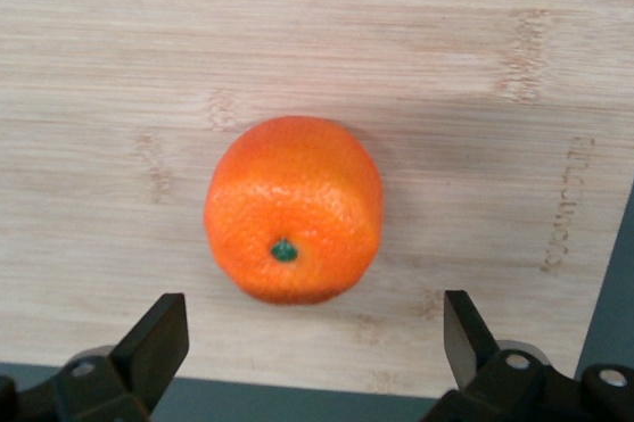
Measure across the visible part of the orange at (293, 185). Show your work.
Physical size ≈ 6.9 cm
Edges: (293, 116), (293, 304)
Apparent size = 304 - 116 = 188 px
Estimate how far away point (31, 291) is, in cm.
23.3
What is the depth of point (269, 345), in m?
0.234
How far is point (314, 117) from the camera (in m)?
0.179
